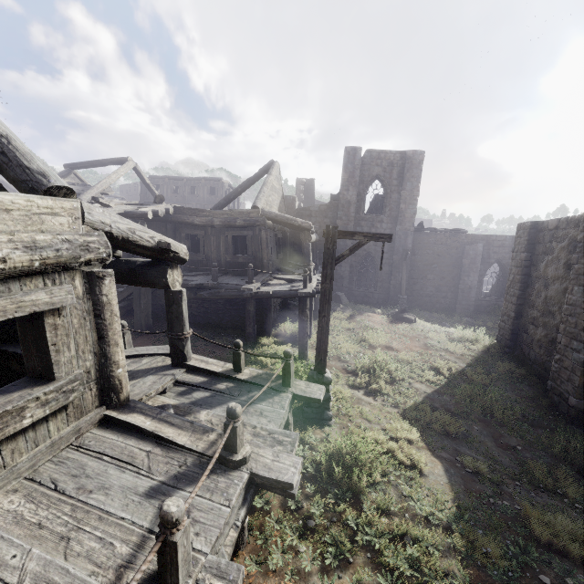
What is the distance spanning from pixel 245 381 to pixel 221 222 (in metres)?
9.56

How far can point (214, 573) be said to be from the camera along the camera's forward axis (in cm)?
259

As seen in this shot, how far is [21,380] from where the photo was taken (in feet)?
11.5

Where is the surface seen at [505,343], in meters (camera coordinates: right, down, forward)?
(9.91, 2.40, 13.58)

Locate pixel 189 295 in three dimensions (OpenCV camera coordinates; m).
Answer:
(-4.09, 0.13, 11.64)

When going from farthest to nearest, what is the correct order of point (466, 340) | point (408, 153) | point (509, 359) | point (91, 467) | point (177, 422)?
point (408, 153) > point (466, 340) > point (509, 359) > point (177, 422) > point (91, 467)

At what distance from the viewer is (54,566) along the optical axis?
2449mm

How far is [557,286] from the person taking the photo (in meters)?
10.6

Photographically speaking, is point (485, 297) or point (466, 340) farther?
point (485, 297)

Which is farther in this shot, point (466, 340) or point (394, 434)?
point (466, 340)

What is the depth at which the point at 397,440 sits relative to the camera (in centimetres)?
662

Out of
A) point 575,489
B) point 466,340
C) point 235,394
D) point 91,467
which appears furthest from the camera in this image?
point 466,340

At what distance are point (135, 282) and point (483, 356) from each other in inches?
536

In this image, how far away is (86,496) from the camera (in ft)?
10.3

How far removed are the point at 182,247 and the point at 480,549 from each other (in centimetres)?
708

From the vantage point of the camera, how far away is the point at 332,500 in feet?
16.0

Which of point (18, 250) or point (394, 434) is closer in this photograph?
point (18, 250)

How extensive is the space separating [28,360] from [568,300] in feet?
44.4

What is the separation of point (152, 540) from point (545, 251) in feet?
49.3

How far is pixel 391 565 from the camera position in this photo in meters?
3.92

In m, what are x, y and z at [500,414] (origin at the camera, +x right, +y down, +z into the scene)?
(6.43, 3.79, 9.01)

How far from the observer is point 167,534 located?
232cm

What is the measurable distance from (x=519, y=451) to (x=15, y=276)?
36.3 feet
